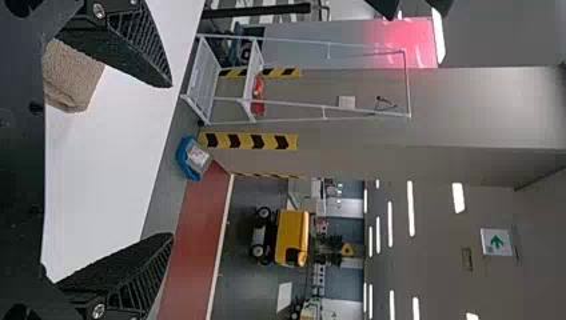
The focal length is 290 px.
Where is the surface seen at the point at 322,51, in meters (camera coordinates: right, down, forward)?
(0.300, -0.923, 2.482)

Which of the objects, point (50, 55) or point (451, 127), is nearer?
point (50, 55)

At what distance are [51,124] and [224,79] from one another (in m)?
2.296

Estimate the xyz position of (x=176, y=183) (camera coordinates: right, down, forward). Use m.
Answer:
(-0.788, 0.176, 2.063)

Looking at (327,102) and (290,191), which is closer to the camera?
(327,102)

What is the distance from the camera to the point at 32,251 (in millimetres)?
101

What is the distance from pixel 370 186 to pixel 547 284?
953.8 cm

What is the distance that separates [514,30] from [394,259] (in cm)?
603.5

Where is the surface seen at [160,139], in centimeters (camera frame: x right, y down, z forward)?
(-22.4, -3.4, 51.1)

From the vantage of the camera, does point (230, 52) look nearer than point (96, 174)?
No

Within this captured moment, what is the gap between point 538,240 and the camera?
2289 mm

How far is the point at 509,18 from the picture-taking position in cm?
314.8

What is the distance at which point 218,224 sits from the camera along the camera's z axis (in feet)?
9.319

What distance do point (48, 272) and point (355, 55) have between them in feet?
8.003

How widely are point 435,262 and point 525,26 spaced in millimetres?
3417

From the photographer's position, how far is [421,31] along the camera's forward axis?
248.6 centimetres

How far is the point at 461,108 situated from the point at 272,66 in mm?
1519

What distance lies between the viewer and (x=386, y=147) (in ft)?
6.859

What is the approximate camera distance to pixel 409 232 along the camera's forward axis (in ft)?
20.728

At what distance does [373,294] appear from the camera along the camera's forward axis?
10.604 m

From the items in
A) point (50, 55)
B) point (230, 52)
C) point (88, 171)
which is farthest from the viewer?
point (230, 52)

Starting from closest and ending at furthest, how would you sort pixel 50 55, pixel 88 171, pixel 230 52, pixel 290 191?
pixel 50 55 → pixel 88 171 → pixel 230 52 → pixel 290 191

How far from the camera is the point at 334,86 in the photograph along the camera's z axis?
234.1 centimetres
